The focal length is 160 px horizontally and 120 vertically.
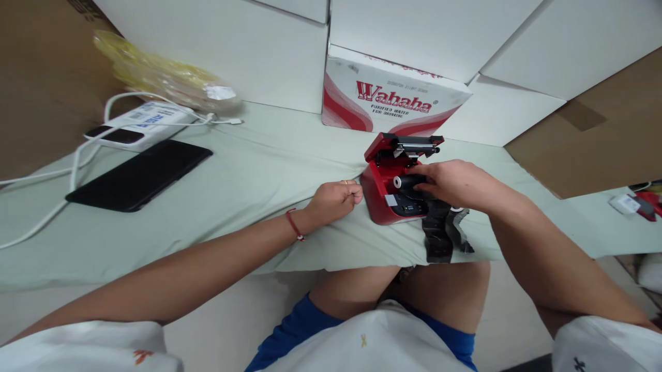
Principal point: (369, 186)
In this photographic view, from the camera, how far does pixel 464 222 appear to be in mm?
387

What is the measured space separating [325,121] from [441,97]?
0.969ft

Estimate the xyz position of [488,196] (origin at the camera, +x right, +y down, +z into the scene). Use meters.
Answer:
(0.132, 0.014, 0.181)

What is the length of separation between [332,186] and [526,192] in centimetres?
73.9

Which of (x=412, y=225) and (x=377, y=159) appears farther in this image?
(x=412, y=225)

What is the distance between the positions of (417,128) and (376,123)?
128mm

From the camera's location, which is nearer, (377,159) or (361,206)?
(377,159)

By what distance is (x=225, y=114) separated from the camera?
36.8cm

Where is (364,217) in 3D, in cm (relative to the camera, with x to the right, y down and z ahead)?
(-0.9, 8.2, 32.5)

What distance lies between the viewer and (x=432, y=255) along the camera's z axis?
0.32 m

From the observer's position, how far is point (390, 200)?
9.93 inches

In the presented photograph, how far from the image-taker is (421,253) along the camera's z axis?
31.5 centimetres

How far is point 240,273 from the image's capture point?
207mm

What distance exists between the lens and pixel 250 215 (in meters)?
0.27

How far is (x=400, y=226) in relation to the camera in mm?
335

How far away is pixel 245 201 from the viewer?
28.5 cm

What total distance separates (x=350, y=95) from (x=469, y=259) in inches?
20.88

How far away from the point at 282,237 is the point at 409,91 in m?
0.45

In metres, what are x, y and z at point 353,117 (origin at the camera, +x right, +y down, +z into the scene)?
(-0.042, -0.238, 0.430)

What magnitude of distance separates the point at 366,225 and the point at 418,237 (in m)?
0.11
